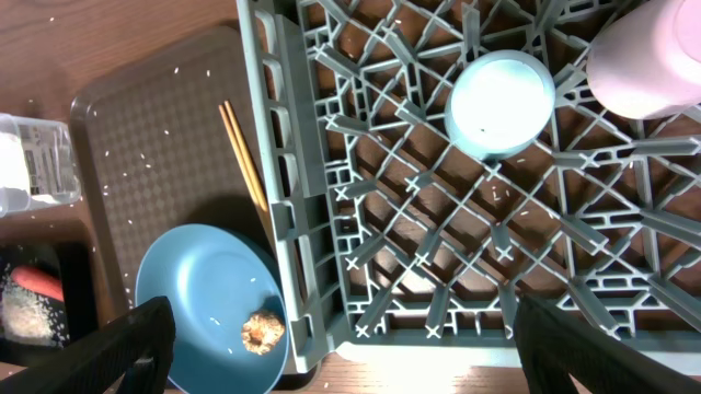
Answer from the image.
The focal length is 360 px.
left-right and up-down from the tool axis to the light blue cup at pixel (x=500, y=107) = 88 mm to the right and 32 mm up
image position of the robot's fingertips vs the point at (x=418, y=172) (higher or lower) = lower
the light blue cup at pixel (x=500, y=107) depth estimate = 206 mm
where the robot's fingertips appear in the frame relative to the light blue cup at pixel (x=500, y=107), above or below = below
